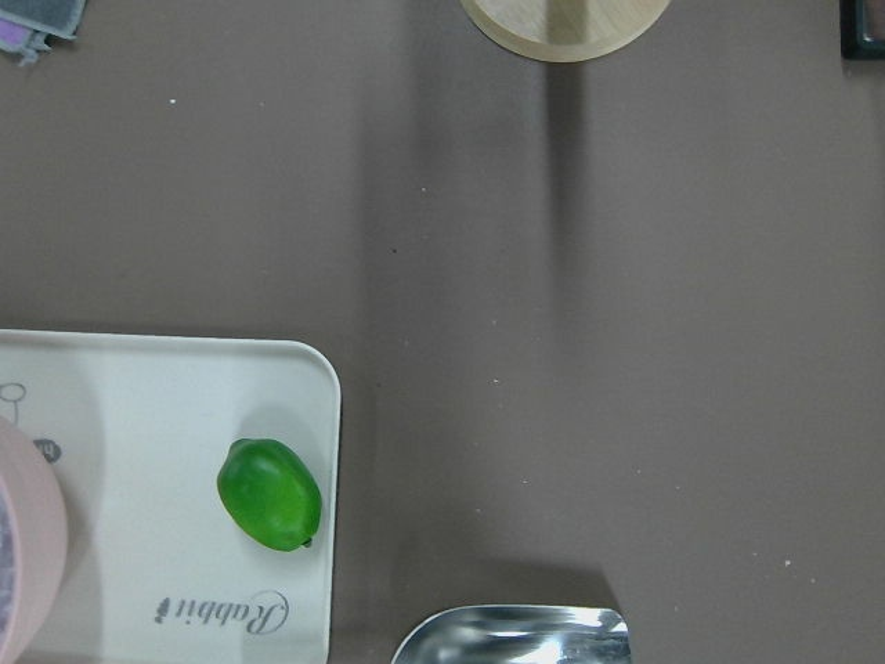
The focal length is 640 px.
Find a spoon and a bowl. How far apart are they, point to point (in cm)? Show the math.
Spoon: at (490, 632), depth ≈ 37.1 cm
Bowl: at (32, 505), depth ≈ 34.3 cm
Difference in the image plane ≈ 26.1 cm
Depth difference = 37.1 - 34.3 = 2.8 cm
Straight-line distance = sqrt(difference in the image plane^2 + depth difference^2) = sqrt(26.1^2 + 2.8^2) = 26.2 cm
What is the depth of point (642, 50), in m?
0.41
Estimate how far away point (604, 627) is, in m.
0.38
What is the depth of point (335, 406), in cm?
40.4
